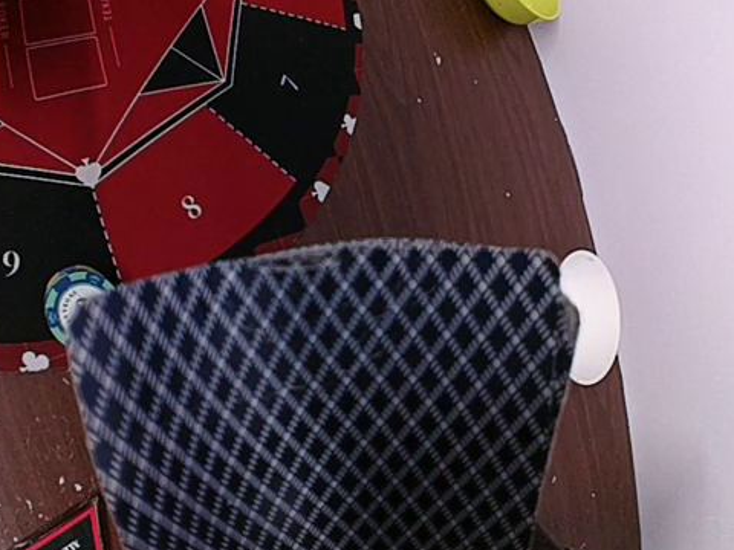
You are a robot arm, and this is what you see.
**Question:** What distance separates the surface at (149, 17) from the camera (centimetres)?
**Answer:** 28.4cm

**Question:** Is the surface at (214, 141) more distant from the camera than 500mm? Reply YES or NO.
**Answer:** NO

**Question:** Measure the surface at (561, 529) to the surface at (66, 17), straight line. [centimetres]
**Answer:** 60.4cm

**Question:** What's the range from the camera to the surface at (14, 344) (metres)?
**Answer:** 0.226m

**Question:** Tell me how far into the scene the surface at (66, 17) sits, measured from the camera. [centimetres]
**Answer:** 25.2cm

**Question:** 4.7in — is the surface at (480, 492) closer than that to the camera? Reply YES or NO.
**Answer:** YES

